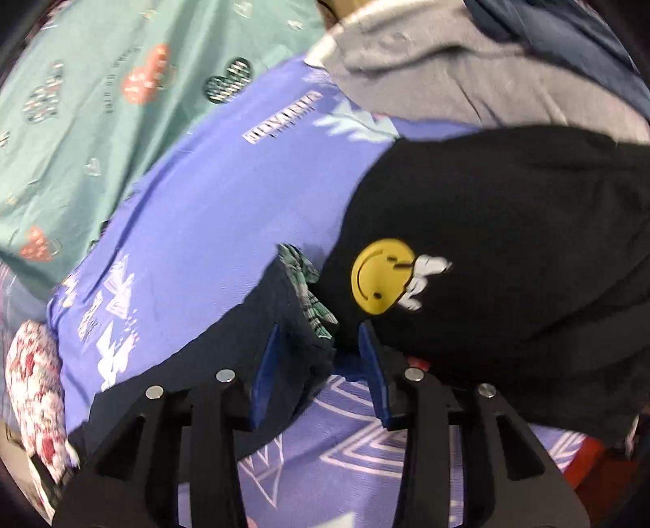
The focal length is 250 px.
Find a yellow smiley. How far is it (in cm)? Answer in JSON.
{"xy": [382, 270], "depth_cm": 12.5}
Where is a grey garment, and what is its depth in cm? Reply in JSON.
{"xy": [423, 61], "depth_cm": 23.5}
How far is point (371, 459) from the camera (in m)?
0.117
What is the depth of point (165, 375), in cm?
21.3
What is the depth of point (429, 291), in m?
0.105
